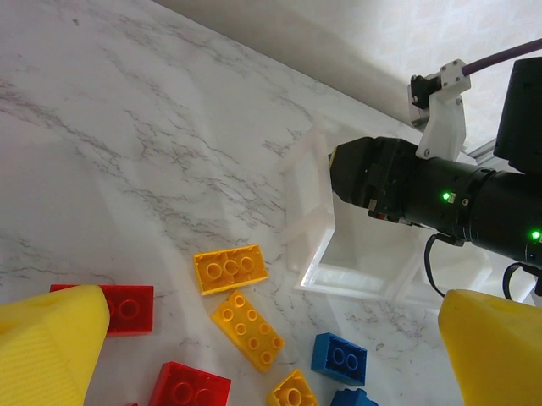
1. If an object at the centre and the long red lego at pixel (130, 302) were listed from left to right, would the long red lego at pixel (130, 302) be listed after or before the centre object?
Before
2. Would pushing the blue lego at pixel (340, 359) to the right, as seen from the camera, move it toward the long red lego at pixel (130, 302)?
No
